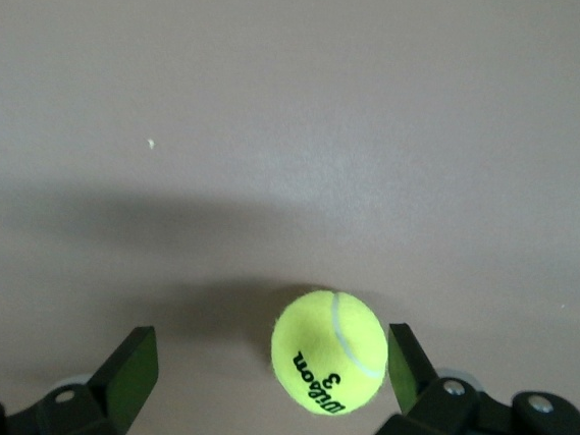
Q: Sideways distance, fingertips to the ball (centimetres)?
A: 2.7 cm to the right
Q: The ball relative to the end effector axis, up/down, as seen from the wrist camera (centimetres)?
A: 2.3 cm down
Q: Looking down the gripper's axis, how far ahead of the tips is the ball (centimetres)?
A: Approximately 3.7 cm
